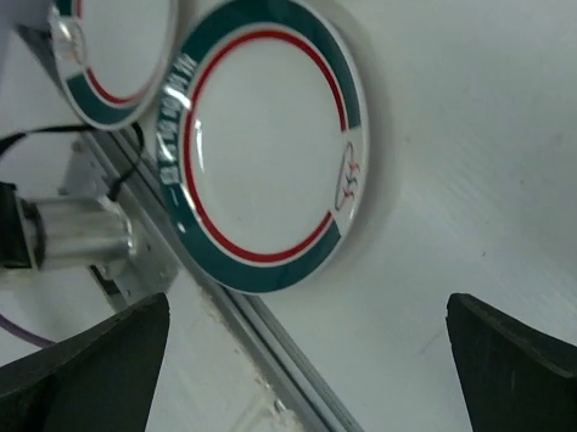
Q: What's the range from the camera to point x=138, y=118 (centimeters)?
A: Roughly 43.9 centimeters.
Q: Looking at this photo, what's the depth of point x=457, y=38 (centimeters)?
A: Around 24.3 centimeters.
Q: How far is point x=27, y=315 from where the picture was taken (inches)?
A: Its depth is about 25.2 inches.
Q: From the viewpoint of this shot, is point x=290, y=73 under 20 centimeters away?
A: No.
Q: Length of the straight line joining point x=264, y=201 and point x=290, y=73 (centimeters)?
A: The distance is about 8.7 centimeters.
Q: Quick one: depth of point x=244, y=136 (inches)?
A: Roughly 13.6 inches.
